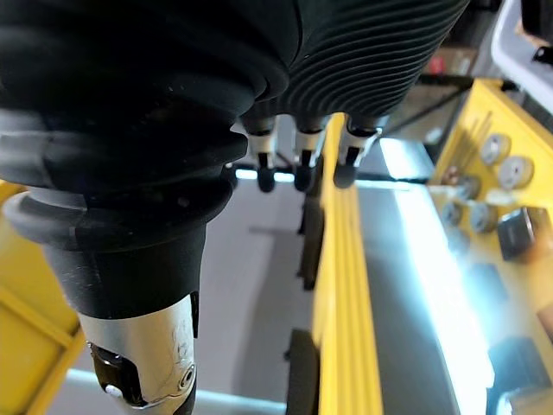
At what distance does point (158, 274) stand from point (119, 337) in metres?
0.025

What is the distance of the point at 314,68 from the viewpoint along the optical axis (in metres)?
0.087

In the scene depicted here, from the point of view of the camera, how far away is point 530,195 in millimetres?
601

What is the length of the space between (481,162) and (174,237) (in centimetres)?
97.8

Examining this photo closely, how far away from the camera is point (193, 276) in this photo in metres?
0.082

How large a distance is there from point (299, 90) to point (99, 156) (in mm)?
77

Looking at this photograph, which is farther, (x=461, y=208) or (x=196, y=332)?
(x=461, y=208)

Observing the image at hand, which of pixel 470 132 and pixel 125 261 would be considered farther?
pixel 470 132

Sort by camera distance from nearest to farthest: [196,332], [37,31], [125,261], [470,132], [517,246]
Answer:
[37,31]
[125,261]
[196,332]
[517,246]
[470,132]

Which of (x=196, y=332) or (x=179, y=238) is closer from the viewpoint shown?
(x=179, y=238)

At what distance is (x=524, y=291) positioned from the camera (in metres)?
0.587

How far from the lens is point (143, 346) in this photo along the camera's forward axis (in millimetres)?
79

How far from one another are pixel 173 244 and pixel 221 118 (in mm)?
35

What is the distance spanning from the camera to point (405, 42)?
0.076 meters

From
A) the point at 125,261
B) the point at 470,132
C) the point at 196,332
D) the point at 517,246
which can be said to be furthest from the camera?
the point at 470,132

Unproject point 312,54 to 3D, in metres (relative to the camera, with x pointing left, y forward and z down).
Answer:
(-0.012, 0.080, -0.051)

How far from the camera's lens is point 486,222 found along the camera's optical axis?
2.392ft

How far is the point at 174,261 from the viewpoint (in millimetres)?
72

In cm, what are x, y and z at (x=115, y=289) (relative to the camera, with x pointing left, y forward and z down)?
(4.1, 6.9, 1.8)

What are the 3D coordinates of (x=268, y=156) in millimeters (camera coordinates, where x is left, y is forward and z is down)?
(2, 159, -38)

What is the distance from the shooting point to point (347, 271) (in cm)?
41.8

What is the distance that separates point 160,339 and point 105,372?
0.020 m

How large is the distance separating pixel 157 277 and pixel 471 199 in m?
0.977
